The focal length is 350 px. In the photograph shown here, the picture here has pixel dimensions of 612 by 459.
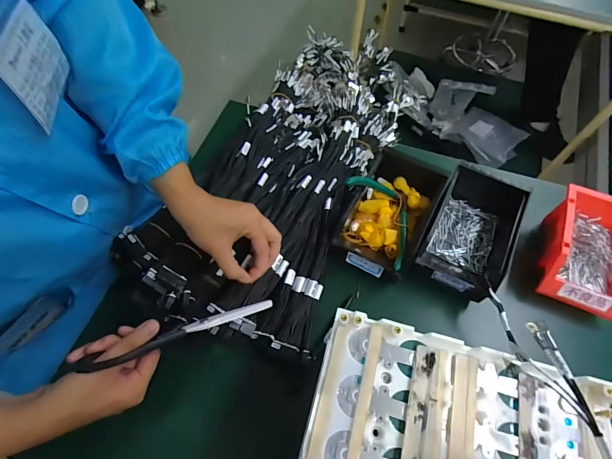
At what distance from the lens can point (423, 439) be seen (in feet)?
0.90

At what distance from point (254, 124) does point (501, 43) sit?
6.886ft

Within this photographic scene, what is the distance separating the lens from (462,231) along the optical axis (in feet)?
1.77

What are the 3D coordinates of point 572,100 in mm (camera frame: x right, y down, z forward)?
(1210, -589, 1609)

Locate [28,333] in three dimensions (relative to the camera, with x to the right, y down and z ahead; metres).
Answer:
(-0.307, 0.115, 0.392)

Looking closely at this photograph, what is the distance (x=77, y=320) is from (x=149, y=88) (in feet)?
0.99

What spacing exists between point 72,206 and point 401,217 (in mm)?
406

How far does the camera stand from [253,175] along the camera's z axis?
1.668 feet

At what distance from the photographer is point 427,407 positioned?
0.936 ft

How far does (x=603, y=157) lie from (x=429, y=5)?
5.012ft

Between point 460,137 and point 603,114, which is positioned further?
point 460,137

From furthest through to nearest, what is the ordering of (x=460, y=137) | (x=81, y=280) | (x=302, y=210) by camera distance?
(x=460, y=137) → (x=302, y=210) → (x=81, y=280)

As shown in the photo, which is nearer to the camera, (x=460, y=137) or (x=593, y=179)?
(x=593, y=179)

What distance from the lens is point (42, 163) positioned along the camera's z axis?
0.951ft

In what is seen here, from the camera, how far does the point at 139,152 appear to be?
0.35 meters

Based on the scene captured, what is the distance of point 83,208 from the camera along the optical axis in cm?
34.6

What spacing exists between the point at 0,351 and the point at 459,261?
0.57 metres

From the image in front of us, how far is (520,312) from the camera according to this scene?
0.49m

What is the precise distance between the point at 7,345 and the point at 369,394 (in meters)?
0.38

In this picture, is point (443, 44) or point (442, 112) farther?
point (443, 44)

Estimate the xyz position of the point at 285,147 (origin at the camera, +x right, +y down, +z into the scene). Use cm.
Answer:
(-3.2, -12.9, 55.6)

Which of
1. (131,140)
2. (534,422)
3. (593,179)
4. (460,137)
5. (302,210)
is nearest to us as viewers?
(534,422)

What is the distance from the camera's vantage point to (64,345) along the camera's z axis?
0.44m
